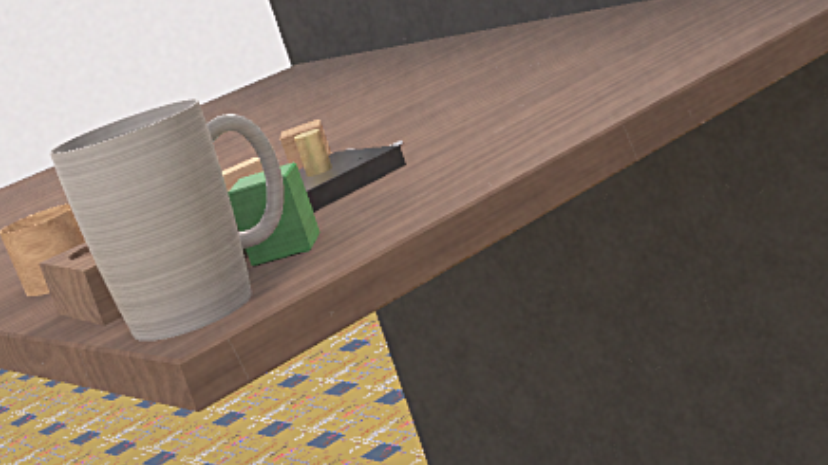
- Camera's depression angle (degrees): 14 deg
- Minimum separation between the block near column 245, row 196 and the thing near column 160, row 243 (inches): 0.7 inches
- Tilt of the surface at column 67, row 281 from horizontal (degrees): 90 deg
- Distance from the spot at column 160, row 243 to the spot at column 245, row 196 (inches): 4.3 inches
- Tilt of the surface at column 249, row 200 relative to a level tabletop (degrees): 89 deg
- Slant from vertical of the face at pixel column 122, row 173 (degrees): 1 deg
